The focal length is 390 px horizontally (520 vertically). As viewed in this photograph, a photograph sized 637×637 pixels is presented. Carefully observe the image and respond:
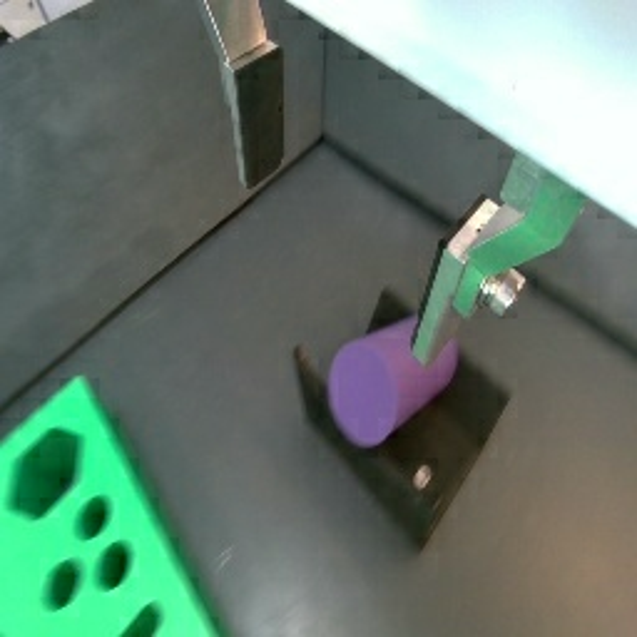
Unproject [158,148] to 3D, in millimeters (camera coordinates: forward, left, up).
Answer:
(419, 165, 141)

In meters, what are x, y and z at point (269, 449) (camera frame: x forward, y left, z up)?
(0.324, 0.034, -0.080)

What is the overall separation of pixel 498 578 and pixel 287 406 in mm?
184

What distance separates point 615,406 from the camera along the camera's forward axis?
311 millimetres

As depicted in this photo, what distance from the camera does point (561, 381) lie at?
32.6 centimetres

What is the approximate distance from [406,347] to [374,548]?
11.6 centimetres

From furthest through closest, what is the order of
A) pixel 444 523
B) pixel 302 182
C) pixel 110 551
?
pixel 302 182
pixel 444 523
pixel 110 551

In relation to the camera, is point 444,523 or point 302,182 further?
point 302,182

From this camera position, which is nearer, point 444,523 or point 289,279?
point 444,523

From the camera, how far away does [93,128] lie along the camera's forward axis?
15.43 inches

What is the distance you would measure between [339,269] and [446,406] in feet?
0.508

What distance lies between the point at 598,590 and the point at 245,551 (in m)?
0.240

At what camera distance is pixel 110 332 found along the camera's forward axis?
1.312 feet

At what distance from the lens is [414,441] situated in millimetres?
306

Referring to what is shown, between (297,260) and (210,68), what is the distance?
19.6 cm

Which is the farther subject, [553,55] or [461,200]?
[461,200]

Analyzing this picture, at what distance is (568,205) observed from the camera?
86mm

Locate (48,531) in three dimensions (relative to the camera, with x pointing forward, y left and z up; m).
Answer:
(0.257, 0.175, -0.105)

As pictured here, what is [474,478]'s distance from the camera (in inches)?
11.65

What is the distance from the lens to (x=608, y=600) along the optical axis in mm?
251

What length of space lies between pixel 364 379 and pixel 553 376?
0.640ft

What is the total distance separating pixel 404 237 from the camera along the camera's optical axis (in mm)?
422

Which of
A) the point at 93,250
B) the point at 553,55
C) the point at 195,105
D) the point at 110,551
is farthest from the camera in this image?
the point at 195,105
